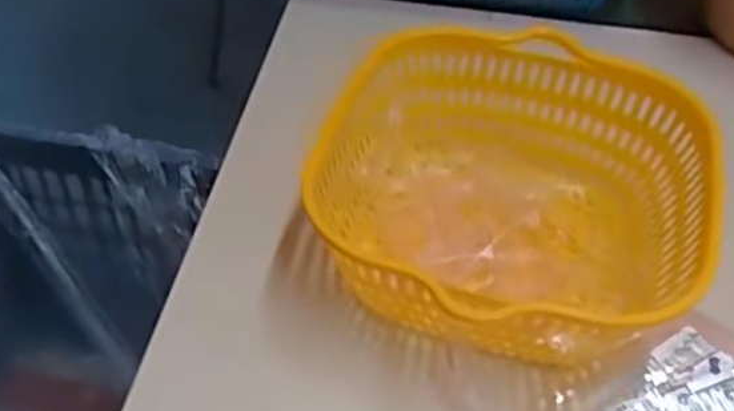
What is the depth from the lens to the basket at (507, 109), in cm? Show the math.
Edge pixels: (300, 196), (724, 196)
Physical span parallel to the image plane ≈ 23.0 cm
Apparent span = 724 − 300 = 424 px
Focal length ≈ 790 px
Depth = focal length × physical span ÷ apparent span = 790 × 23.0 ÷ 424 = 42.9 cm
